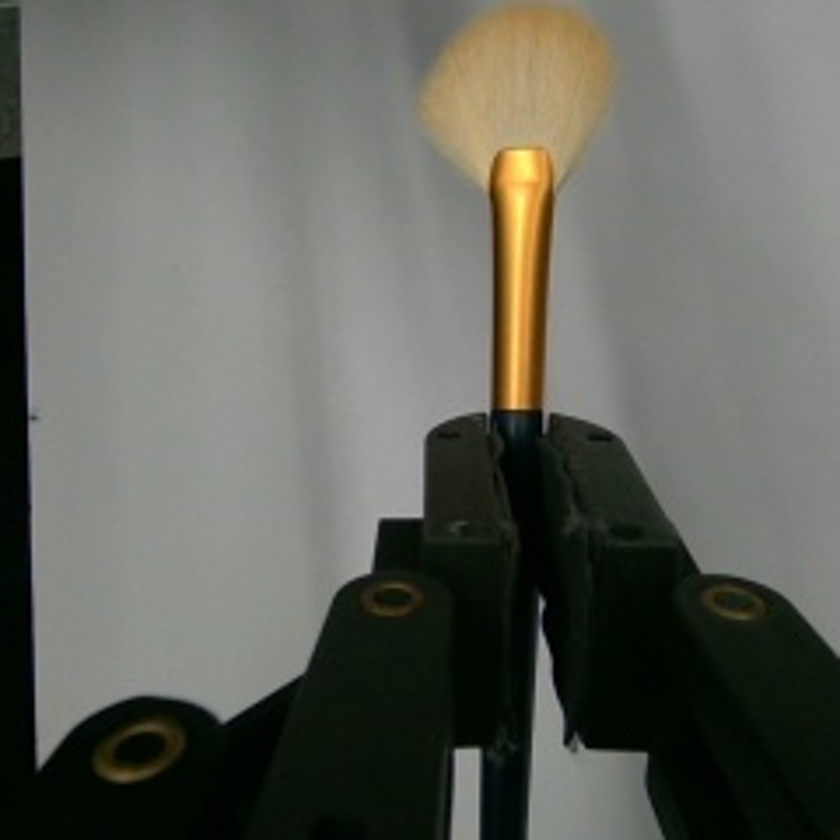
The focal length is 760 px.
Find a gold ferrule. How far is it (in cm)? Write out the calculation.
Location: (519, 183)
Endpoints: (521, 148), (521, 407)
Size in the image = 407 − 148 = 259 px
Physical size ≈ 2.8 cm
Depth = focal length × physical size ÷ size in the image = 760 × 2.8 ÷ 259 = 8.2 cm
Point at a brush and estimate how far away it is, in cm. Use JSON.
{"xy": [516, 96], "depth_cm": 8.1}
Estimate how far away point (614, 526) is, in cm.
7.2
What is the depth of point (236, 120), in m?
0.242
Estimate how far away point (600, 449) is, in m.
0.087
